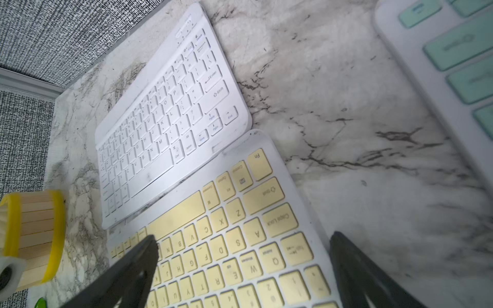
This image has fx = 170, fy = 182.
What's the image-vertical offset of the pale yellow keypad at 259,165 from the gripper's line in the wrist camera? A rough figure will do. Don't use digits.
Up: twenty-three millimetres.

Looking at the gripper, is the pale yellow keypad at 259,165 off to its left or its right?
Right.

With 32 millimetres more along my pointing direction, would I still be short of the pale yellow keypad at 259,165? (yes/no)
Yes.

